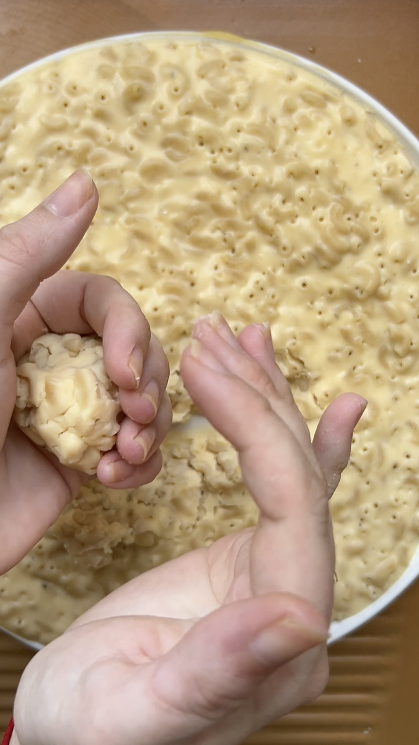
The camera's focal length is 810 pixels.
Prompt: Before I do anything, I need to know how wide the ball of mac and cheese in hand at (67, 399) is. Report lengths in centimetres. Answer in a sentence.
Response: The breadth of the ball of mac and cheese in hand at (67, 399) is about 4.9 cm.

